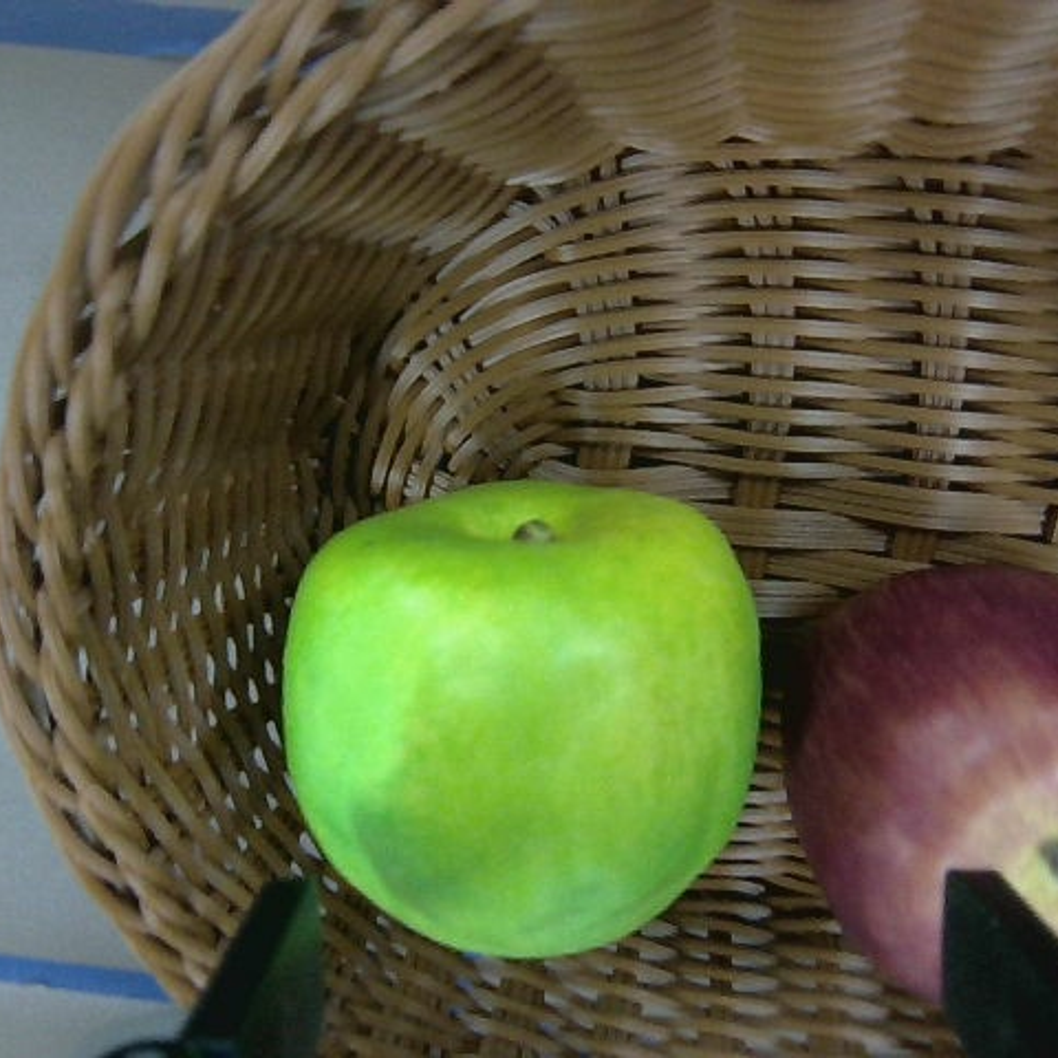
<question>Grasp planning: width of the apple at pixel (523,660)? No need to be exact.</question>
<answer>Width-wise, the apple at pixel (523,660) comes in at 8 cm.</answer>
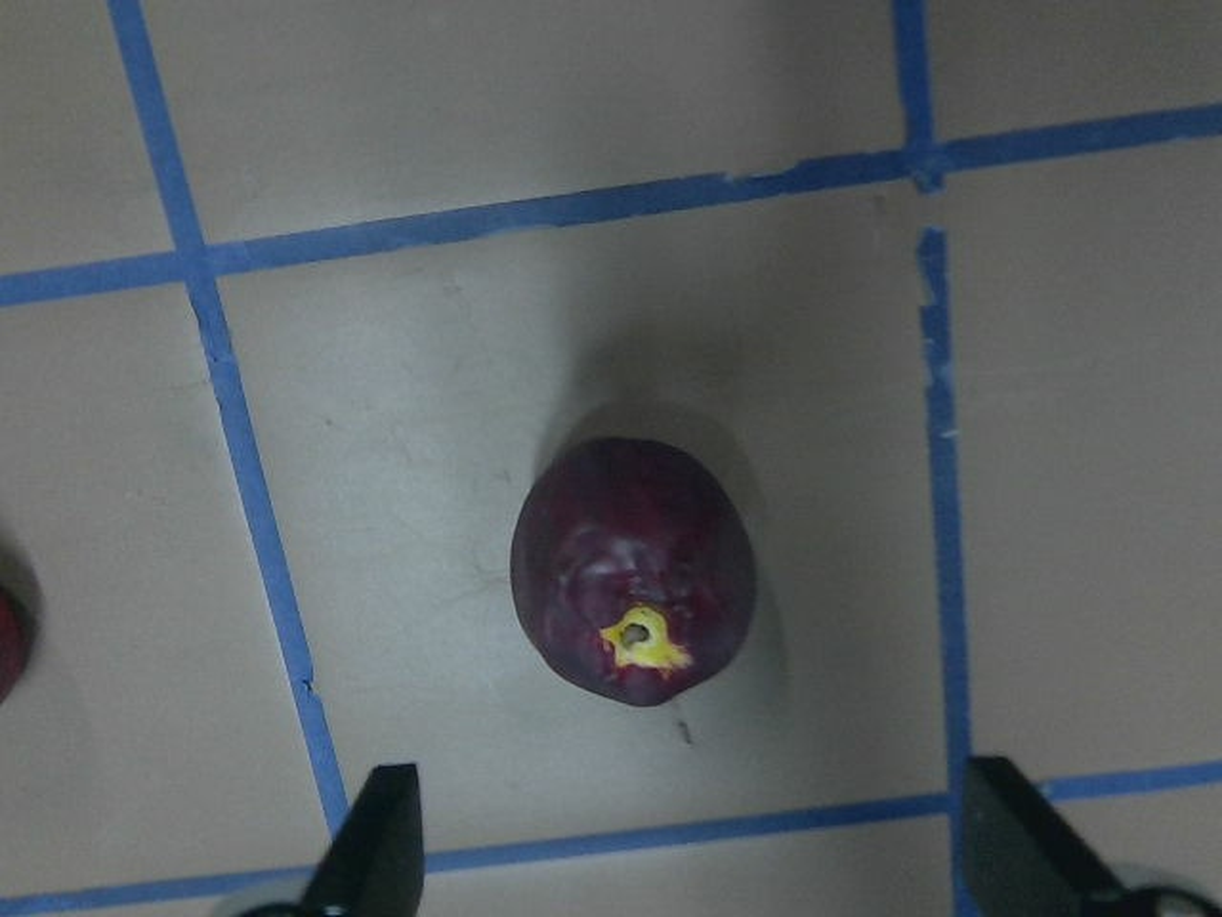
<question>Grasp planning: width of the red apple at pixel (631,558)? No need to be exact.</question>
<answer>Width-wise, the red apple at pixel (631,558) comes in at 7 cm.</answer>
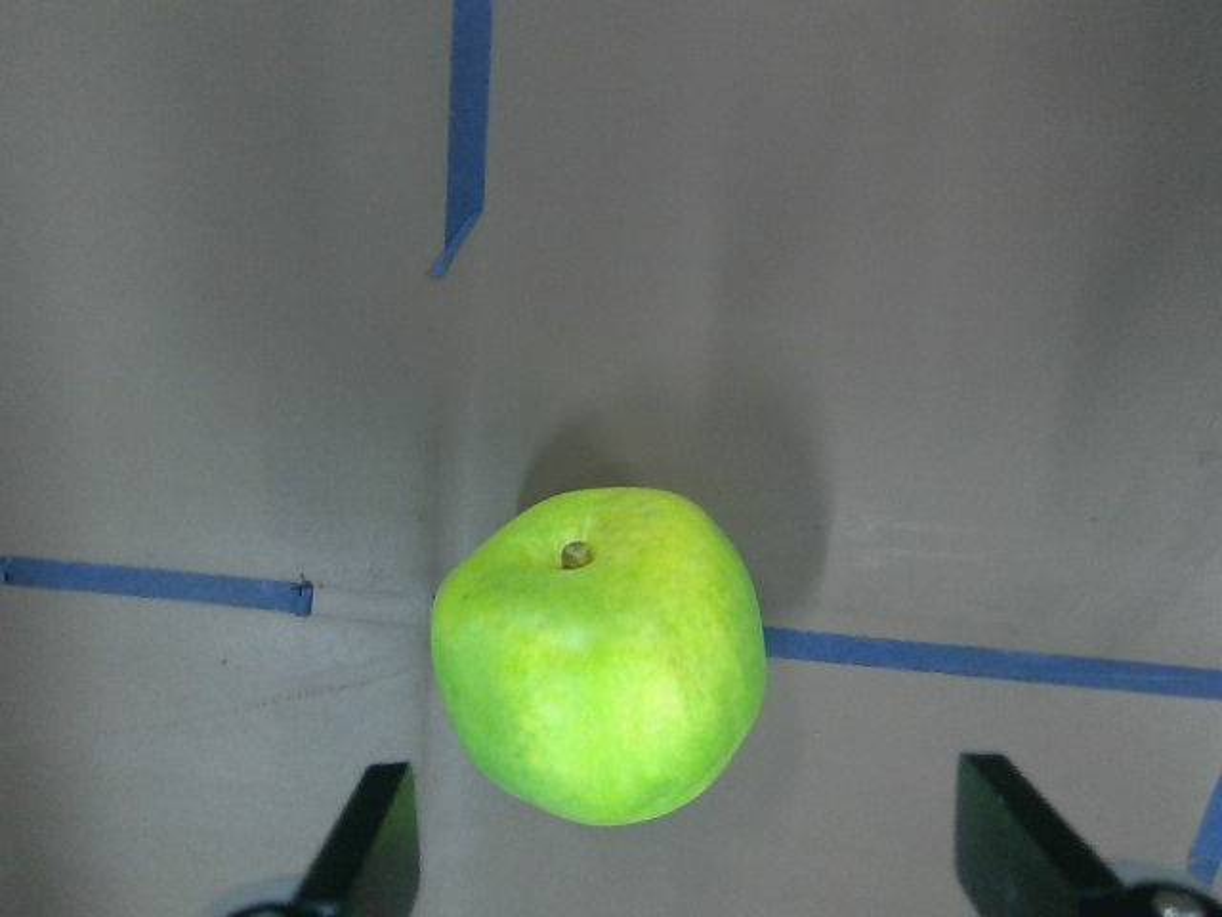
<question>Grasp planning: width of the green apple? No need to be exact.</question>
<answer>Width-wise, the green apple comes in at 8 cm.</answer>
